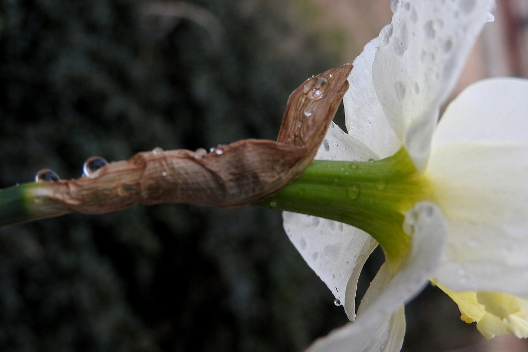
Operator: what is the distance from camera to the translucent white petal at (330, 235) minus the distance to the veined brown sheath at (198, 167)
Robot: 2.3 cm.
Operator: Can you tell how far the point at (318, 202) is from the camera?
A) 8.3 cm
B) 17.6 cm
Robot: A)
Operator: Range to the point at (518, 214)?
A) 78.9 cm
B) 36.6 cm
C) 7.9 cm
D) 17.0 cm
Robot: C)
